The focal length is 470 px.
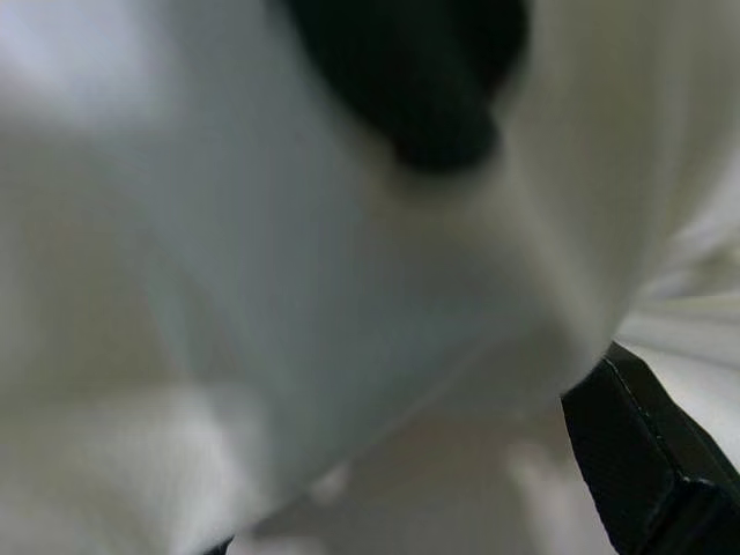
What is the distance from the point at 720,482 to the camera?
63 mm

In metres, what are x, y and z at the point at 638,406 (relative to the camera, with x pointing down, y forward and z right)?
(0.021, 0.077, 0.045)

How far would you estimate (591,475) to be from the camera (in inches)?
3.49

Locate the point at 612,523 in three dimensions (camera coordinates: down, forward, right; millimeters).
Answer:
(39, 75, 39)

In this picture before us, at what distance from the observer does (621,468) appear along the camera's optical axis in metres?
0.077

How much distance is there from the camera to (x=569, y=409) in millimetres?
89

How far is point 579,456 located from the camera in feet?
0.292

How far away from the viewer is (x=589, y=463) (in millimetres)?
87

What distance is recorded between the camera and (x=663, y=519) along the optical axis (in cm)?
6.5

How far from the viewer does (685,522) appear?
6.4 cm

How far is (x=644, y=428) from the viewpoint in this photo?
7.4cm
